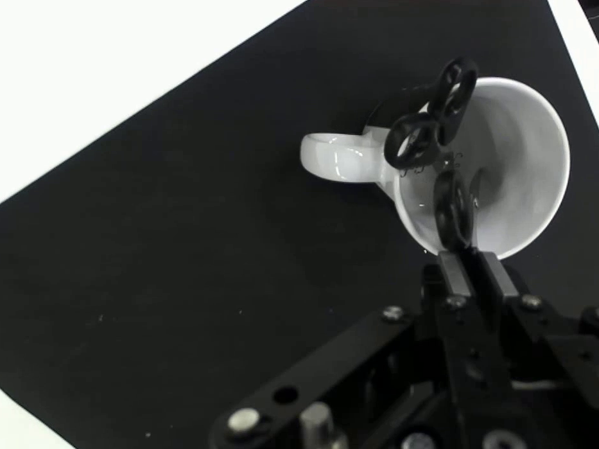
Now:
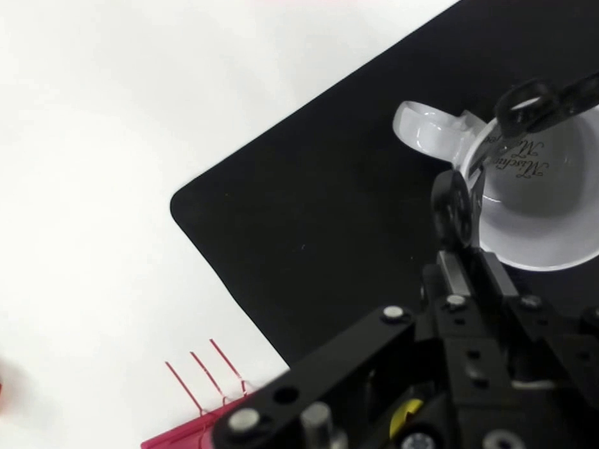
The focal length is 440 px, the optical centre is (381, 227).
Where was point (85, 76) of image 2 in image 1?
out of view
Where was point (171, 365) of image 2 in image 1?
out of view
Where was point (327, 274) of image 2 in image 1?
[139, 346]
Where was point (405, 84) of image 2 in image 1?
[208, 121]
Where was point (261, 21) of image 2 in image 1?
[10, 49]
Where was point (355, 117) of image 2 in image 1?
[152, 160]
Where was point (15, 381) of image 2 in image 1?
out of view
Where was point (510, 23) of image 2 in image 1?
[314, 58]
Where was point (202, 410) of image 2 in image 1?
out of view
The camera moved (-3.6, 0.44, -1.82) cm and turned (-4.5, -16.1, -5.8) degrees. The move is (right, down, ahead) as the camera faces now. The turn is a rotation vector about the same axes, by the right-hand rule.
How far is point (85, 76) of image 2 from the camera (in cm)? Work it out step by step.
Same point in image 1: out of view, so can't triangulate
Estimated depth ≈ 30.9 cm
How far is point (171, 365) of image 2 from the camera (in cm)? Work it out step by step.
Same point in image 1: out of view, so can't triangulate
Estimated depth ≈ 39.6 cm
